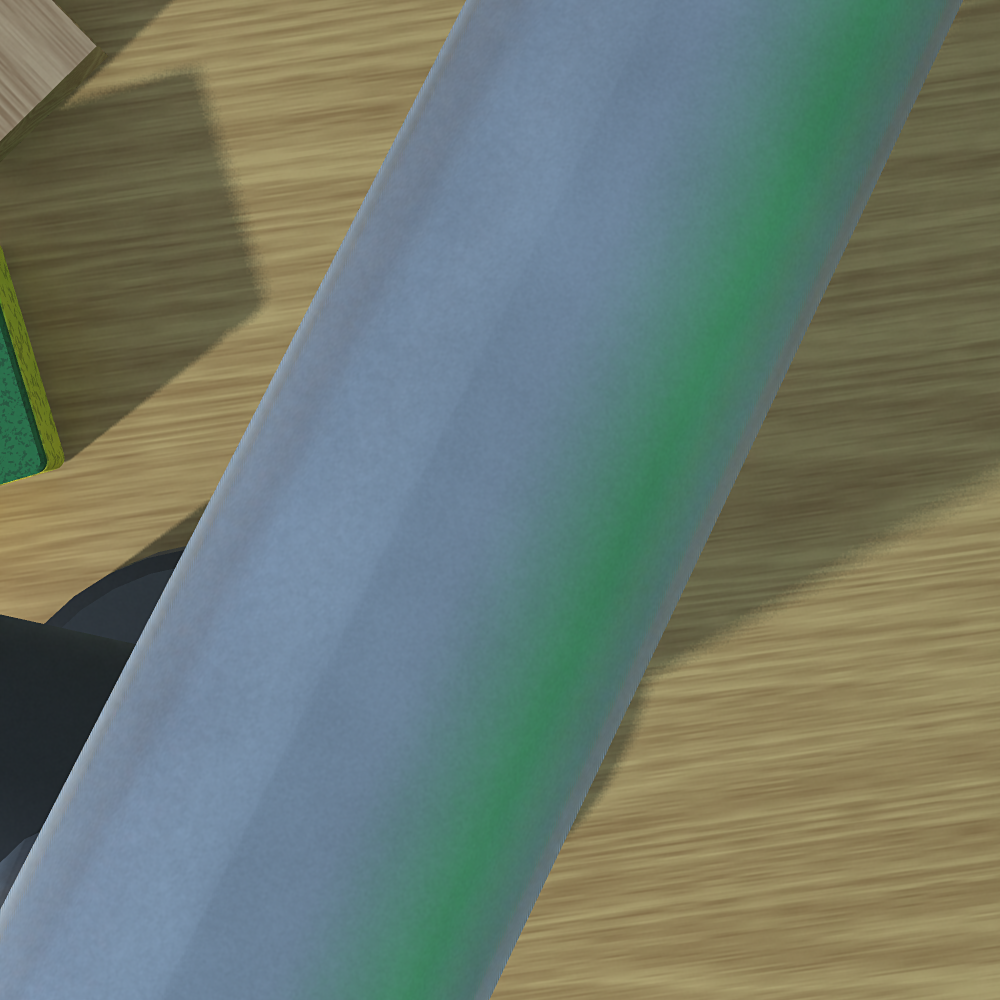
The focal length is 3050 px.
> So how far away from us is the surface at (900, 815) in this picture? Answer in centimeters. Round it.
83 cm from the camera.
> Tell me whether the surface at (118, 657) is closer to the camera than the surface at (673, 286). True or false?
False.
> How far away does the surface at (377, 934) sit from the point where this was shot? Answer in centimeters. Round it.
Somewhere near 44 cm.
> Of the surface at (259, 83) and the surface at (482, 618), which has the smaller depth?
Should be the surface at (482, 618).
> the camera and the surface at (55, 45) more than 200 cm apart? True or false?
False.
> What is the direct line distance between the surface at (377, 934) and the surface at (259, 83)? Answer in centimeters. Round it.
Looks like 42 cm.
